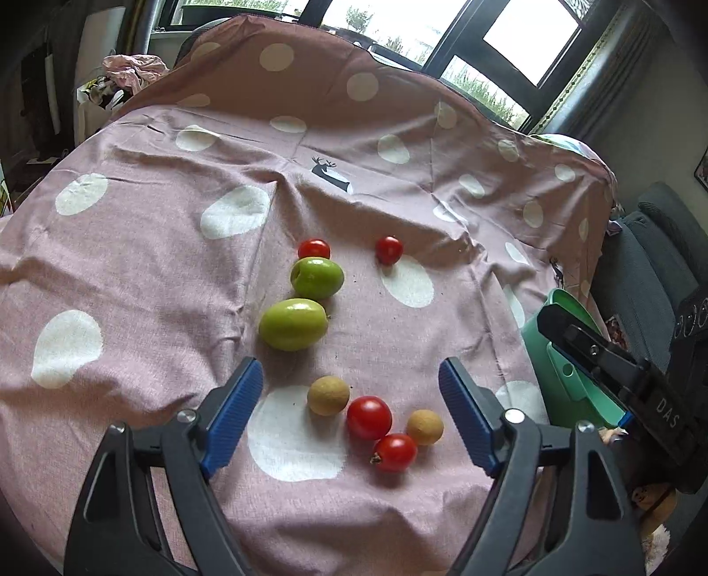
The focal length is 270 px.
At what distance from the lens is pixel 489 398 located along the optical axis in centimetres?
8.0

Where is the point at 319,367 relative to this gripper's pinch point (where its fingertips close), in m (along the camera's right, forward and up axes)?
(-0.025, 0.051, -0.019)

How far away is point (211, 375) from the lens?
124mm

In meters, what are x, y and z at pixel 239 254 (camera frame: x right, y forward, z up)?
(-0.080, 0.175, 0.025)

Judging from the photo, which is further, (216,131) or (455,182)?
(455,182)

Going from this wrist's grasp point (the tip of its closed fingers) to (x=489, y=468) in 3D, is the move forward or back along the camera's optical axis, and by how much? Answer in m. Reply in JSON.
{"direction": "back", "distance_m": 0.072}

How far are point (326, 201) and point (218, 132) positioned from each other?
22.2cm

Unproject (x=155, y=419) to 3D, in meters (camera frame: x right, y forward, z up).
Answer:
(-0.102, 0.099, -0.066)

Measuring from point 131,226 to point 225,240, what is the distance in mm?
103

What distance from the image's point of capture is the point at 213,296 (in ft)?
0.516

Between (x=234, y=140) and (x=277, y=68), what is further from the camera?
(x=277, y=68)

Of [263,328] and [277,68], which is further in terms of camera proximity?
[277,68]

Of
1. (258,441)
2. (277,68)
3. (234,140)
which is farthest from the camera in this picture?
(277,68)

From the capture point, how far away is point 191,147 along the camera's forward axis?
0.865 feet

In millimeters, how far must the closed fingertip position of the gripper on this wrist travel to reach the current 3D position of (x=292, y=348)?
55

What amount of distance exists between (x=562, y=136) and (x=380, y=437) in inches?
41.27

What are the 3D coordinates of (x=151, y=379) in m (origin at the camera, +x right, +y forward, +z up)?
(-0.113, 0.113, -0.049)

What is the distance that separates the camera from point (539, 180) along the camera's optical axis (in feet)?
1.797

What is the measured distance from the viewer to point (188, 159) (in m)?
0.236

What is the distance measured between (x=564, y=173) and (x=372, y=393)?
76.9 cm

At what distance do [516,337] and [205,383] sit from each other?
0.929 feet

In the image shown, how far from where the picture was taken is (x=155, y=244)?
0.178m

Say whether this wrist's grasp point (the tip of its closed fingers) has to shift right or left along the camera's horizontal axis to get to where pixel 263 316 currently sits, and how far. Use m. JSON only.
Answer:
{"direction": "left", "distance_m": 0.058}

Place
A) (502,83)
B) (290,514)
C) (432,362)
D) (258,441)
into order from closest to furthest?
(290,514) → (258,441) → (432,362) → (502,83)

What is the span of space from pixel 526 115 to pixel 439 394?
1.604m

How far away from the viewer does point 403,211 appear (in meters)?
0.356

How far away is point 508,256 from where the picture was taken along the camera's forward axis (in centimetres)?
44.2
